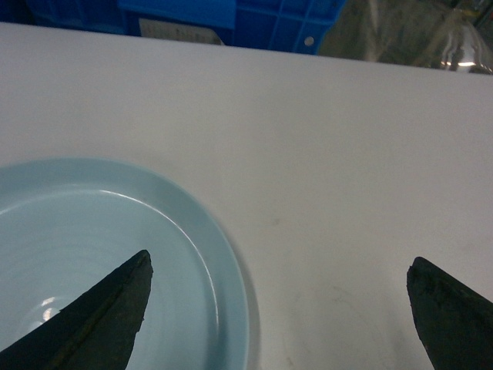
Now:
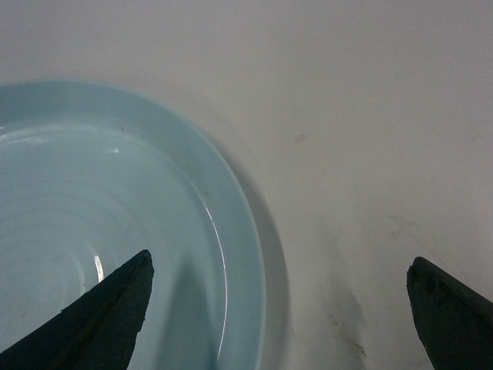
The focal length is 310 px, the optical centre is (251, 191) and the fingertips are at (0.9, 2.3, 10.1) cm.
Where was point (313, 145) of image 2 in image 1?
[285, 227]
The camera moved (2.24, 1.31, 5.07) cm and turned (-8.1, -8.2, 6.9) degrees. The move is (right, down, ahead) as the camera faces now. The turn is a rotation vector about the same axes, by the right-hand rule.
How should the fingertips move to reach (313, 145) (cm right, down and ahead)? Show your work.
Same point in image 1: (285, 227)
Lens distortion: small
Corrected for the turn = (285, 227) rotated by (8.1, 8.2, -6.9) degrees = (332, 176)
Parallax in y = 176 - 145 = 31 px
Pixels from centre = 176 - 191 = -15 px
Depth = (focal length * move down - pixels from centre * move ahead) / parallax = (310 * 1.31 - (-15) * 5.07) / 31 = (406.1 - (-76.05)) / 31 = 482.15 / 31 = 15.6 cm
Right of the camera = (x - centre x) * depth / focal length = (313 - 251) * 15.6 / 310 = 3.1 cm
Down from the camera = (y - centre y) * depth / focal length = (145 - 191) * 15.6 / 310 = -2.3 cm
Offset = (right, down, depth) - fingertips = (3.1, -2.3, 15.6) - (0.9, 2.3, 10.1) = (2.2, -4.6, 5.5) cm
Between the fingers? no
